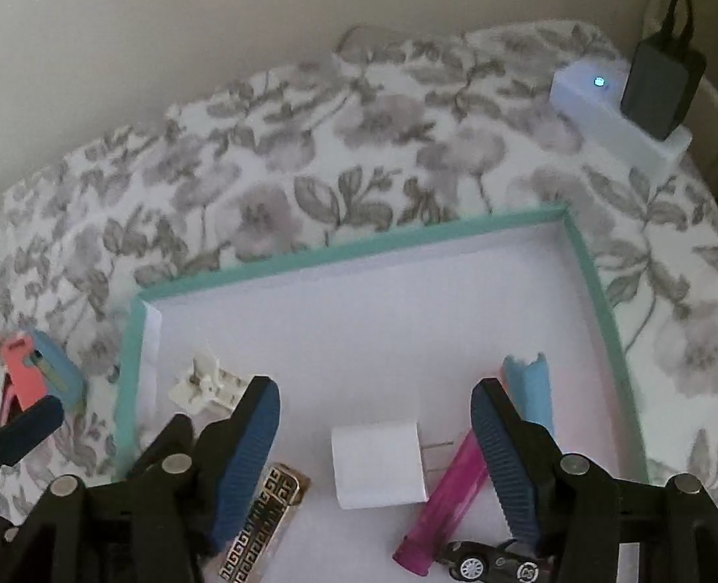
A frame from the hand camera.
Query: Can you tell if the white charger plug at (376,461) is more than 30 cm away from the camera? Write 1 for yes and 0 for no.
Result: 0
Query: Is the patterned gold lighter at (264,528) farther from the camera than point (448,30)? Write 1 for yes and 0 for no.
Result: 0
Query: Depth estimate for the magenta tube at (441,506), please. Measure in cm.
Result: 18.0
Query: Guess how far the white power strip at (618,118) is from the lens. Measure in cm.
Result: 23.0
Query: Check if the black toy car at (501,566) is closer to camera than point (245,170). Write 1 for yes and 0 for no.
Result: 1
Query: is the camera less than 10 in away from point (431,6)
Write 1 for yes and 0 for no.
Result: 0
